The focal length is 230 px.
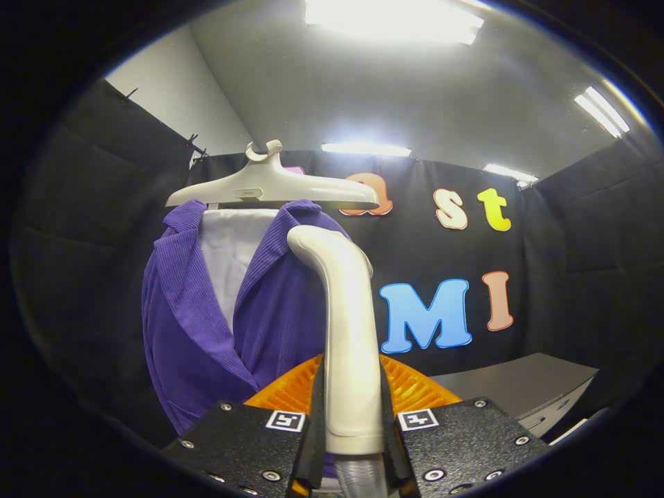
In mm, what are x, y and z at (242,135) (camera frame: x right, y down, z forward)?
(-1136, -1604, 2326)

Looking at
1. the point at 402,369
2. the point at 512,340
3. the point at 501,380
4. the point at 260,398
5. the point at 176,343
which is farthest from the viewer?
the point at 512,340

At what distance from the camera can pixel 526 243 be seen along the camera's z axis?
836 millimetres

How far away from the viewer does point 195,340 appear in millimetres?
203

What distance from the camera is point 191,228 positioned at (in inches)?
10.57

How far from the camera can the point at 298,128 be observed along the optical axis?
2466 mm

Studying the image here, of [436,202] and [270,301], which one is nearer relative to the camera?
[270,301]

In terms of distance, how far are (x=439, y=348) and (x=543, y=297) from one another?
611 millimetres

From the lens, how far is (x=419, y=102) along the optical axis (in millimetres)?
1763

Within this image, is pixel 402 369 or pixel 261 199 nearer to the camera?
pixel 402 369

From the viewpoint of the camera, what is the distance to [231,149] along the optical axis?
207.3 centimetres

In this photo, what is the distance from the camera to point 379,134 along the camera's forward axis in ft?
8.062

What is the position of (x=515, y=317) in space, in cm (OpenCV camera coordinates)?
(81.9, 35.0, 72.6)

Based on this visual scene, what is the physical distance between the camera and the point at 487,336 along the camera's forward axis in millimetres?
704

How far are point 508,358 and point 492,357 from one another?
0.113 metres

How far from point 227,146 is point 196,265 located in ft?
7.691

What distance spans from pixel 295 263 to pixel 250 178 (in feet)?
0.615

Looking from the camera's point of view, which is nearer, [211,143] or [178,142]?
[178,142]

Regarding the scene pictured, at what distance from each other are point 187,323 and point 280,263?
0.144 meters

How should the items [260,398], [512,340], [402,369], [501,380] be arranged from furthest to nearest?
1. [512,340]
2. [501,380]
3. [402,369]
4. [260,398]

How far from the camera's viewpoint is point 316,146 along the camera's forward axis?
9.371 feet

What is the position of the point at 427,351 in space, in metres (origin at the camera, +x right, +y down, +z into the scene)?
(0.343, 0.429, 0.699)

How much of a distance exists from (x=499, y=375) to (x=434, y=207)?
31.31 inches
